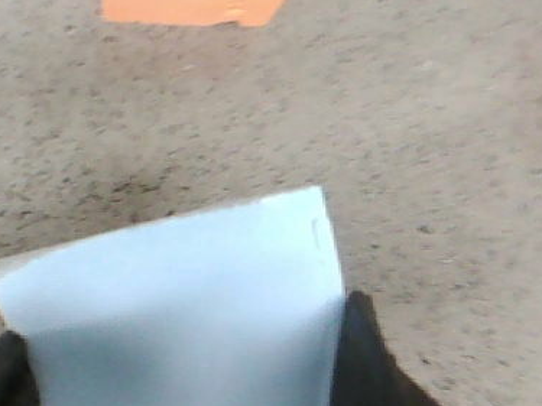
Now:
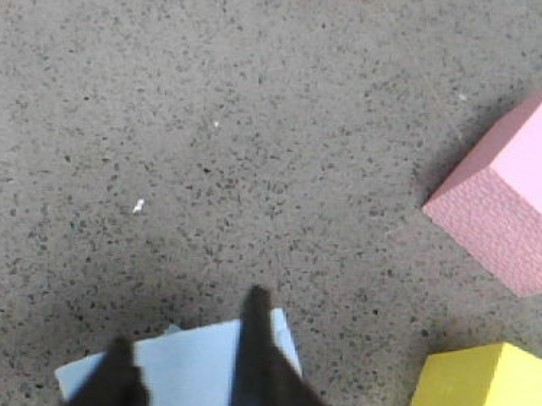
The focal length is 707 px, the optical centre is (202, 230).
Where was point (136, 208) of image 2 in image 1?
hidden
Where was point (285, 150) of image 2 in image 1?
[523, 360]
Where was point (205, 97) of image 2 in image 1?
[448, 272]
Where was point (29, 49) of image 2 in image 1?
[265, 167]
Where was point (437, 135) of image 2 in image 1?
out of view
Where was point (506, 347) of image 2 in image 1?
out of view
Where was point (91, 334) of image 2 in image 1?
out of view
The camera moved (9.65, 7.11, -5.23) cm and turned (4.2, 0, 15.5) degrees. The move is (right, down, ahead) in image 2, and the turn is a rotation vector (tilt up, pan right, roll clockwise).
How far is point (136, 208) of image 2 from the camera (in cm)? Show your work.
Match in image 1: hidden, so can't triangulate
Depth by eye ≈ 30.6 cm
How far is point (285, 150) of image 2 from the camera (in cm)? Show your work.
Match in image 1: (523, 360)
Lens distortion: small
Corrected for the turn = (523, 360) rotated by (-4.2, 0, -15.5) degrees = (557, 321)
Disparity in x = 557 - 285 = 272 px
Pixels from centre = 557 - 202 = 355 px
Depth = (focal length * move right - pixels from centre * move ahead) / disparity = (707 * 9.65 - 355 * (-5.23)) / 272 = (6822.55 - (-1856.65)) / 272 = 8679.2 / 272 = 31.9 cm
